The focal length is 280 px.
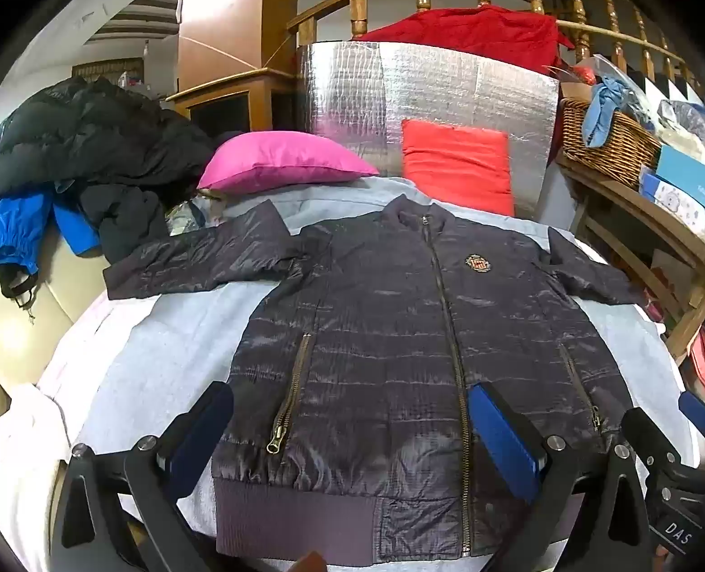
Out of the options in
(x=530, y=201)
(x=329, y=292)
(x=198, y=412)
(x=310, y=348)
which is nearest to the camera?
(x=198, y=412)

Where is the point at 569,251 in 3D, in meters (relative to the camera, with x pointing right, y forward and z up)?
(0.437, 0.426, 0.078)

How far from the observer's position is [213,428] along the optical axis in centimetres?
8.3

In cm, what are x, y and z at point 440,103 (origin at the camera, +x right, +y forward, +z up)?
(32.7, 82.8, 69.0)

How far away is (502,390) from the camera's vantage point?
24.7 cm

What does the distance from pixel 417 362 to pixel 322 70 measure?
42.37 inches

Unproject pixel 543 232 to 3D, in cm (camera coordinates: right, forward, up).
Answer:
(57.0, 67.1, 17.0)

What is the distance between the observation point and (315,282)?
40.5cm

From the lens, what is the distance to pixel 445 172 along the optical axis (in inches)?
32.74

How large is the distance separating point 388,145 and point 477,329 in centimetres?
90.2

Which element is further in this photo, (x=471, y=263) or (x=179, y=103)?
(x=179, y=103)

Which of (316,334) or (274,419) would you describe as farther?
(316,334)

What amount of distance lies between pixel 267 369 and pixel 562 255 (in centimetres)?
55.9

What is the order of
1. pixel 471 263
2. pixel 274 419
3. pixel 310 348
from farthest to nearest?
pixel 471 263 > pixel 310 348 > pixel 274 419

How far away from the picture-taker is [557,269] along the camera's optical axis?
0.408 metres

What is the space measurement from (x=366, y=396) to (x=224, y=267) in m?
0.313

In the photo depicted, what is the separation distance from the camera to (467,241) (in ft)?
1.712

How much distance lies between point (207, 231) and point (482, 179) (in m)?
0.831

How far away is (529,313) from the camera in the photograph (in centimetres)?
35.0

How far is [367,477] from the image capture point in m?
0.187

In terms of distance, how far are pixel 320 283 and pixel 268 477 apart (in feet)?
0.902

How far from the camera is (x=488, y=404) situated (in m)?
0.089

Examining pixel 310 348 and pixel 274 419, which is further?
pixel 310 348
